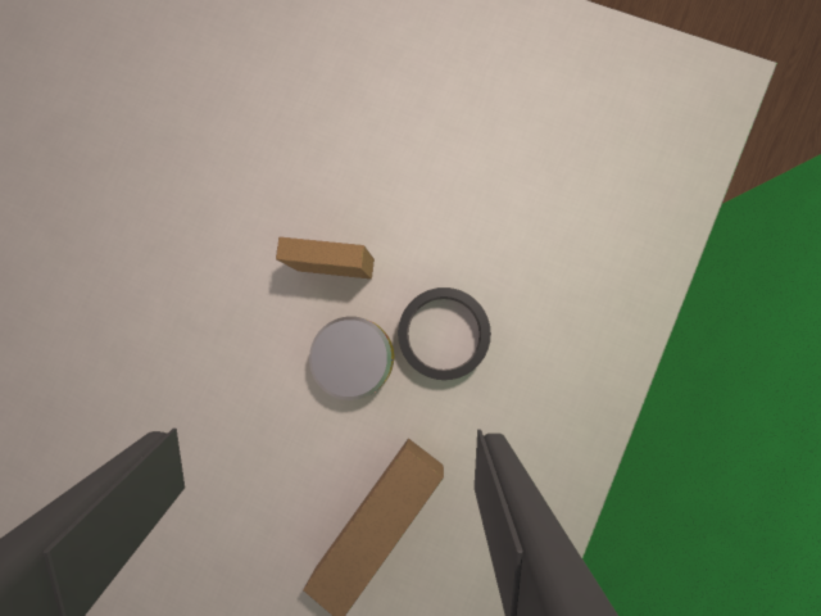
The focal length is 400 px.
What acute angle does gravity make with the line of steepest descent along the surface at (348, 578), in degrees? 90
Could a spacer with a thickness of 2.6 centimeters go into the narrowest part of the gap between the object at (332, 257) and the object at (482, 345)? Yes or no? yes
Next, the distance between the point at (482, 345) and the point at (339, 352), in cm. 14.6
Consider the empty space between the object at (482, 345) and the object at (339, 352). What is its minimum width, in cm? 0.9
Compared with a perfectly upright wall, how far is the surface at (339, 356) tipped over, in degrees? 90
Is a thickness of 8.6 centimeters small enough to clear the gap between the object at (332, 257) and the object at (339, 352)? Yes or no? no
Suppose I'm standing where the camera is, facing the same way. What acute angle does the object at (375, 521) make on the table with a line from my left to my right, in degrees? 54
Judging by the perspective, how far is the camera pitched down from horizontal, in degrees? 83
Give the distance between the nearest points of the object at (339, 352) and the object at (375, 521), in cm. 6.0
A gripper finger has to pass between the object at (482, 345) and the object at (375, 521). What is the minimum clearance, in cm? 6.9
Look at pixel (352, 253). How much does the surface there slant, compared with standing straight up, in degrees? 90
